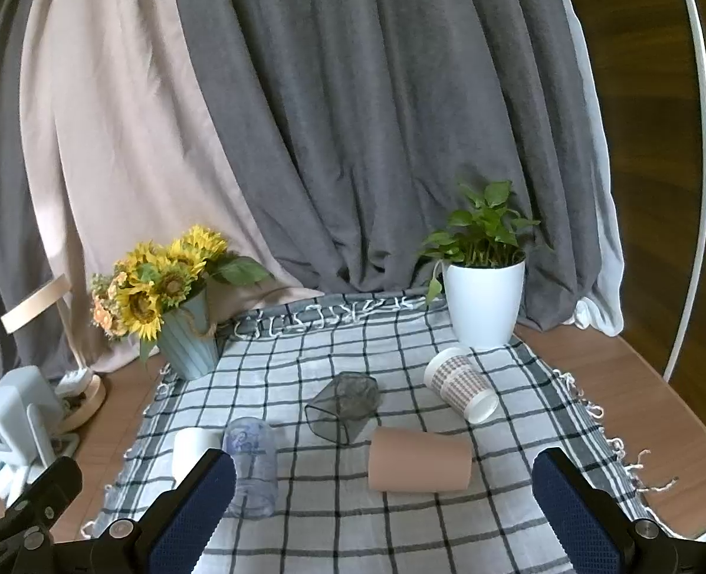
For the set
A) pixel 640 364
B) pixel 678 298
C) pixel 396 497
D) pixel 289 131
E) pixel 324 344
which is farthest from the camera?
pixel 324 344

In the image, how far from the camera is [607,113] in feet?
1.533

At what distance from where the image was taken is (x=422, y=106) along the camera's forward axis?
60.3 cm

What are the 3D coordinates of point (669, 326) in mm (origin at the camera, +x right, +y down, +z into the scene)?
(490, 38, 404)

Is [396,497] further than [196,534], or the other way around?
[396,497]

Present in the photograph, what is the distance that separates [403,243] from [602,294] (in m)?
0.393

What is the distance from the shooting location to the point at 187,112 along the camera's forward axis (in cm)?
62.0

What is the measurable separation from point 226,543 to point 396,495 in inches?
8.14

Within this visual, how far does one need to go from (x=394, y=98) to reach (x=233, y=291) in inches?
19.10

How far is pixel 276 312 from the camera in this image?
756 millimetres

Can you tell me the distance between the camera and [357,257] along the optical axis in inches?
28.38

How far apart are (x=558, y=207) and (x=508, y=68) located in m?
0.248

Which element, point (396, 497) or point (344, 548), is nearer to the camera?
point (344, 548)

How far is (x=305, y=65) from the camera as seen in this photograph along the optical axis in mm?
550

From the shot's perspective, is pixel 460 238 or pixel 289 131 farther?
pixel 289 131

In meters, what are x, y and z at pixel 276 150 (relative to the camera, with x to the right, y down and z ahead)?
(-0.135, -0.242, 0.598)

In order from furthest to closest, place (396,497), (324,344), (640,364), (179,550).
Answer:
(324,344)
(640,364)
(396,497)
(179,550)

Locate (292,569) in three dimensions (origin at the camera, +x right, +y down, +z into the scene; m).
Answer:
(-0.069, 0.280, 0.282)

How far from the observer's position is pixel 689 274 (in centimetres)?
35.3

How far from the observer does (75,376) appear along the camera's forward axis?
63.6 cm

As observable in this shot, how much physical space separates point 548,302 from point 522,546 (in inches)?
17.77

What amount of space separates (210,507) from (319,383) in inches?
19.75

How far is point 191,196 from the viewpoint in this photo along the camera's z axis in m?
0.651
